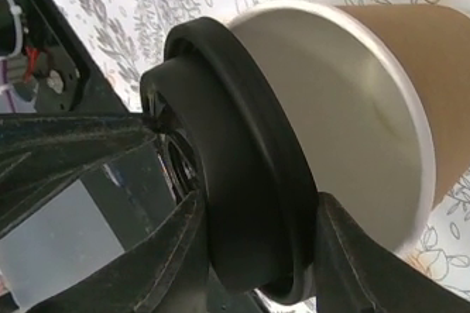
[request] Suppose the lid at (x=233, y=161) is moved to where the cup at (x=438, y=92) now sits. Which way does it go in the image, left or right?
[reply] right
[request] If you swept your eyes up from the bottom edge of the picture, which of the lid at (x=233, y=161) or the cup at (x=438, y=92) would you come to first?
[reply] the lid
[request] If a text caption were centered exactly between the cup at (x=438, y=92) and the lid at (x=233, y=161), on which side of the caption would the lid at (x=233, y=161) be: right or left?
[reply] left
